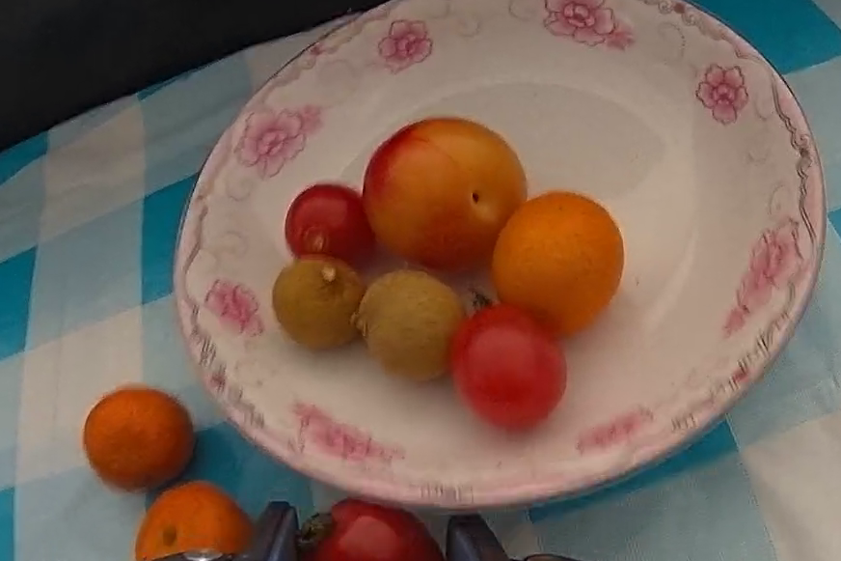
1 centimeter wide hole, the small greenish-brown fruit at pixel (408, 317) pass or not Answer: No.
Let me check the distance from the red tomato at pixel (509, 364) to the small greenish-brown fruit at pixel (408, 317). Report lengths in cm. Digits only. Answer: 3.0
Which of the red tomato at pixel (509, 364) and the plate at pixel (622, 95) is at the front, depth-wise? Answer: red tomato
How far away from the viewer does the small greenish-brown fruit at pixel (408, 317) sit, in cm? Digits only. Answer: 17.5
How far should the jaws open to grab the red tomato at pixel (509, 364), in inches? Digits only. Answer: 1.1
